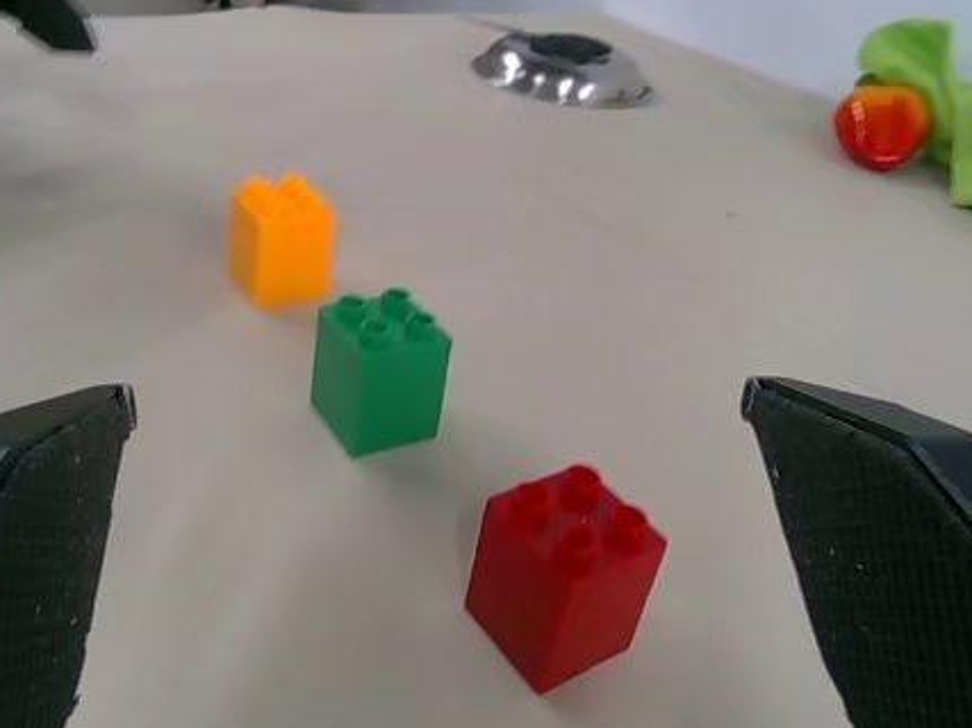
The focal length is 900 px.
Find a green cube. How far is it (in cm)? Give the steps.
Location: (383, 353)
Endpoints: (373, 451), (389, 290)
Span in the image = sqrt((389 - 373)^2 + (451 - 290)^2) = 162 px
True span ≈ 5.1 cm
Depth = focal length * true span / span in the image = 900 * 5.1 / 162 = 28.3 cm
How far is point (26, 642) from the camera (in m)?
0.07
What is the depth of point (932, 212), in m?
0.54
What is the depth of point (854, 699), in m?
0.08
